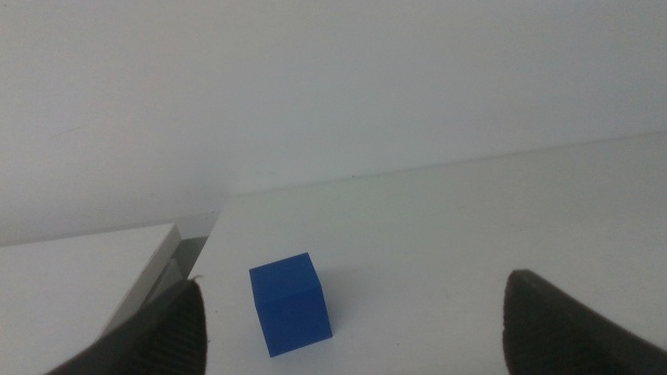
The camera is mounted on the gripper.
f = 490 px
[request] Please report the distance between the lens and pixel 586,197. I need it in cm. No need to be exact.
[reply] 50 centimeters.
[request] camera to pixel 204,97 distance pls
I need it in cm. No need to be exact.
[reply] 61 centimeters.
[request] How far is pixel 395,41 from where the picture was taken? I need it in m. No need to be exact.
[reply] 0.57 meters.
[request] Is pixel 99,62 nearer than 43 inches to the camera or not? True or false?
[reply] True.
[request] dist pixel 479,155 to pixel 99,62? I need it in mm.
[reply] 481 millimeters.
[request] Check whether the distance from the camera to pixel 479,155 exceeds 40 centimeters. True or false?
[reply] True.
